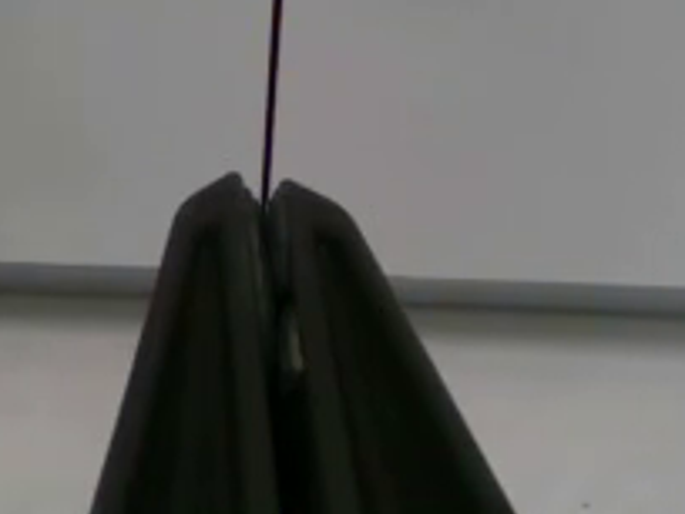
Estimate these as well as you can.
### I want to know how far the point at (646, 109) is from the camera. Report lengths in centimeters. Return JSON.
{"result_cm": 59.7}

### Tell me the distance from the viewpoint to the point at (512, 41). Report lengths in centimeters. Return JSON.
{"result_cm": 55.6}

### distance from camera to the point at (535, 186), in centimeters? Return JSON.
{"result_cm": 64.0}

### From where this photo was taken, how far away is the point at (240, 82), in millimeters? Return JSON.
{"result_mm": 565}

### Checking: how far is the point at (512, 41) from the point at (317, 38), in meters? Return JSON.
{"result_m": 0.095}

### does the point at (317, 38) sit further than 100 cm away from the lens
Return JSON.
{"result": false}

